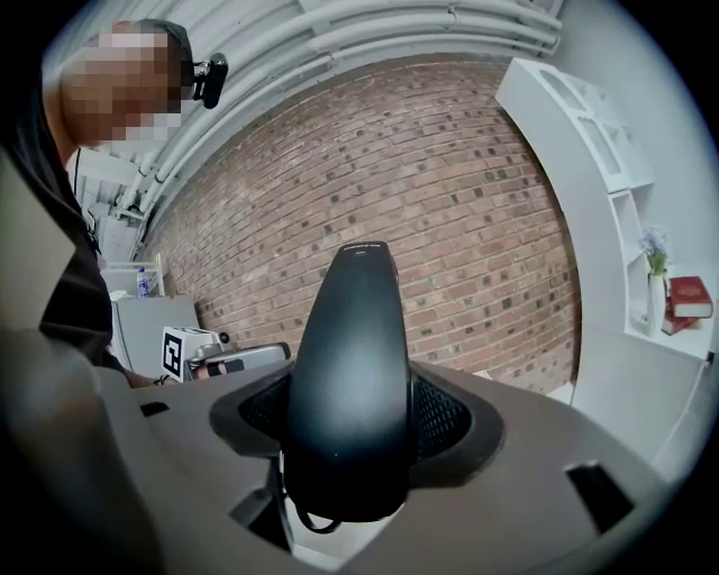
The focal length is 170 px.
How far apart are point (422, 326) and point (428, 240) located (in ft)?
1.121

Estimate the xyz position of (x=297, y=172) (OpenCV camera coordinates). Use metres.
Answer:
(-0.299, -0.546, 0.737)

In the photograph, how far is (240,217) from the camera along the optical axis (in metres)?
0.825

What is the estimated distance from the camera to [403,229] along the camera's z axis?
645 millimetres

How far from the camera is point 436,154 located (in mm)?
595

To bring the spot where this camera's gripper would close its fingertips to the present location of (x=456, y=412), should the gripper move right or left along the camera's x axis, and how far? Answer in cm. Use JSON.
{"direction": "right", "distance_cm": 4.9}

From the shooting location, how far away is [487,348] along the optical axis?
586mm

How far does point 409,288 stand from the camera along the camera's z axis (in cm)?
65.1

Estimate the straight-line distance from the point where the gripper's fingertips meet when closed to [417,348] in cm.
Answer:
64.6

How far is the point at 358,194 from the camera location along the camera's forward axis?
2.222 ft

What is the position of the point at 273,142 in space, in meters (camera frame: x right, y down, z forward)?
(-0.489, -0.819, 0.768)

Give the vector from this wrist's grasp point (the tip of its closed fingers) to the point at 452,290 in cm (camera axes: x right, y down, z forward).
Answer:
(38.2, -1.8, 50.8)

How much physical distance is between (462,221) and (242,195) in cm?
114.8

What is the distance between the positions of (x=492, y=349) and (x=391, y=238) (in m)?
0.645

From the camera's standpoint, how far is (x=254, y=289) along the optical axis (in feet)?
2.688

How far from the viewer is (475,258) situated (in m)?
0.587

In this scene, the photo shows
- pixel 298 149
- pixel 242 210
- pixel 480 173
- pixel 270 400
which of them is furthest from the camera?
pixel 242 210

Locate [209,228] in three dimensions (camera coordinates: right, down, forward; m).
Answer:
(-0.988, -0.355, 0.898)

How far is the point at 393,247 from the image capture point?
2.156 ft

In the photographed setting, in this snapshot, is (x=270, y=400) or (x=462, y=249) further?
(x=462, y=249)

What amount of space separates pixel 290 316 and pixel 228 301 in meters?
0.464

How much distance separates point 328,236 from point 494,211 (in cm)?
71.6

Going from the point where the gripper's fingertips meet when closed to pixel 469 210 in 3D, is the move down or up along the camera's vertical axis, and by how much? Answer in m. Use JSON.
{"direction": "up", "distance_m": 0.340}

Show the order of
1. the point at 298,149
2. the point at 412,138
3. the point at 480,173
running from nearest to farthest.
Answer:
the point at 480,173 < the point at 412,138 < the point at 298,149

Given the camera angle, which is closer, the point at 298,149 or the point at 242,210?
the point at 298,149

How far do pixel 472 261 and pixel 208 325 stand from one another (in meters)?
1.578
